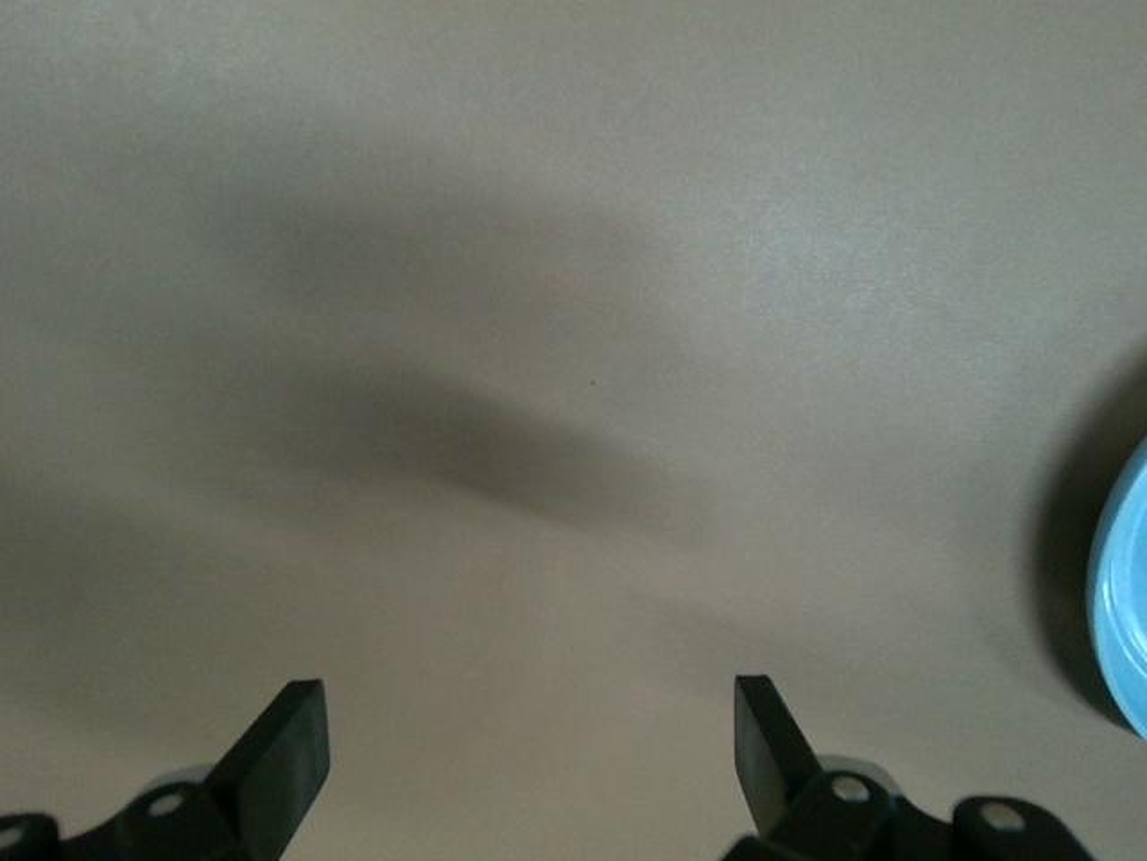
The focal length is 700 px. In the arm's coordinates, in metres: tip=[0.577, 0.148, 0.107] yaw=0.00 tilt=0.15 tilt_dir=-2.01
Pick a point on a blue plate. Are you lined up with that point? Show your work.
Blue plate: at (1117, 573)
Going straight down, the gripper lands at: (565, 513)
Error right in the picture ≈ 0.210 m
Error up in the picture ≈ -0.020 m
Picture right, in the arm's axes = (cos(yaw), sin(yaw)) = (cos(0.00), sin(0.00)) = (1.000, 0.000)
Picture up, in the arm's axes = (-sin(yaw), cos(yaw)) = (0.000, 1.000)
Move = error right × picture right + error up × picture up = 0.210 × (1.000, 0.000) + (-0.020) × (0.000, 1.000) = (0.210, -0.020) m
Goal = tip + move = (0.577, 0.148) + (0.210, -0.020) = (0.787, 0.128) m
Distance to move = √(0.210² + (-0.020)²) = 0.211 m
Lined up (within 0.02 m)? 0.211 ≥ 0.02, so no
